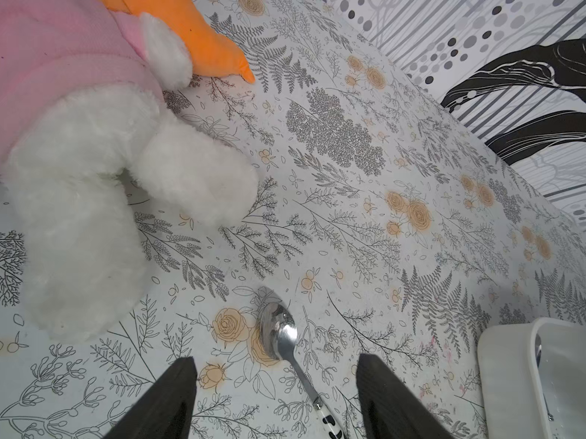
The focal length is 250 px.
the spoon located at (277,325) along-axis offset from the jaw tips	9.6 centimeters.
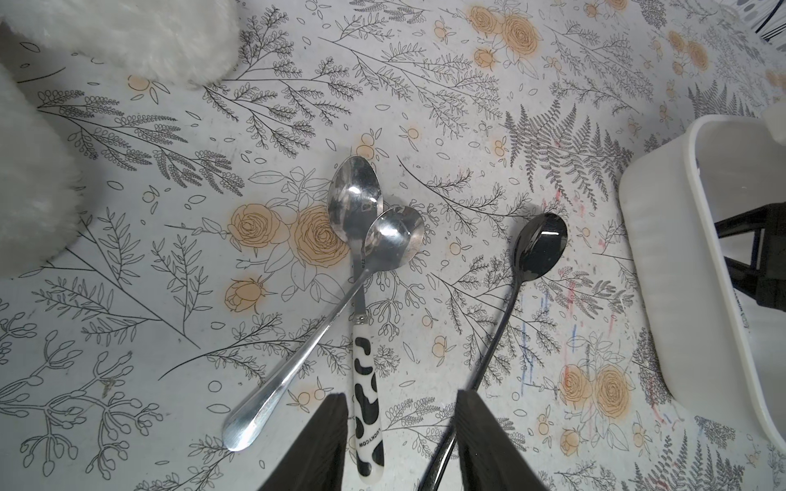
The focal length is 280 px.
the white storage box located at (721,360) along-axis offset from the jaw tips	8.1 centimeters.
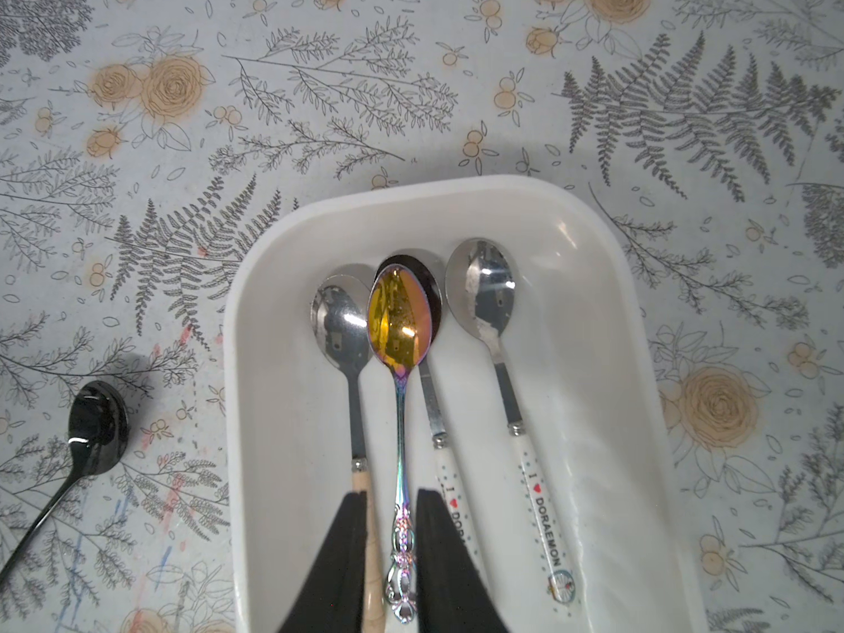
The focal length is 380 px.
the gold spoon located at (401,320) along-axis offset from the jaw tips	10.3 centimeters.
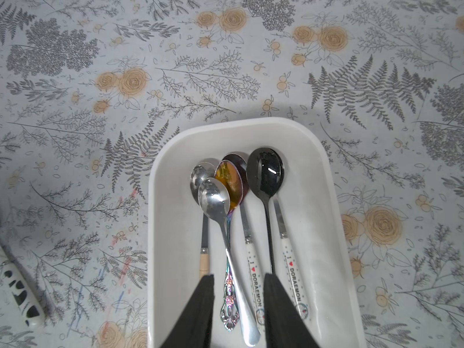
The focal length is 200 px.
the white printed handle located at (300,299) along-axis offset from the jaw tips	6.1 centimeters.
